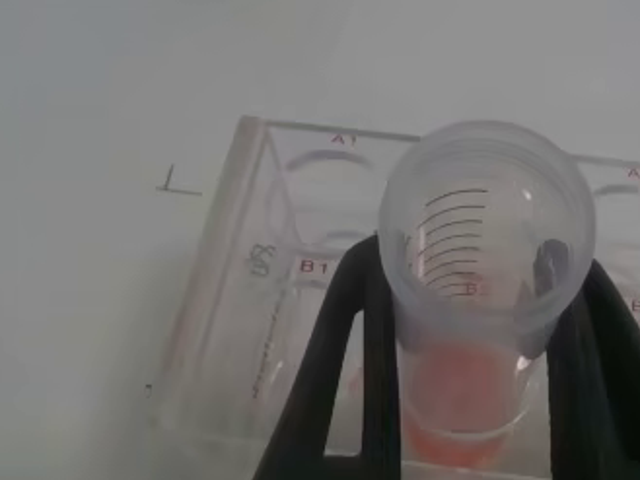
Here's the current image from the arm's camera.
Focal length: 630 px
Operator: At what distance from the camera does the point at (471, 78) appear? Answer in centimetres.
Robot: 26.7 centimetres
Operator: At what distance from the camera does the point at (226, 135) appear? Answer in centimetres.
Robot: 26.5 centimetres
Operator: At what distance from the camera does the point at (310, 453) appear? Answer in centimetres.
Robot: 8.4 centimetres
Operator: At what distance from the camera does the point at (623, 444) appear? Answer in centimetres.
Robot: 7.8 centimetres
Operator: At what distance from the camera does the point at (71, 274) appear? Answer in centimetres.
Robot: 23.9 centimetres
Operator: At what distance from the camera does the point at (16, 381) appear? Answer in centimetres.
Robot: 21.9 centimetres
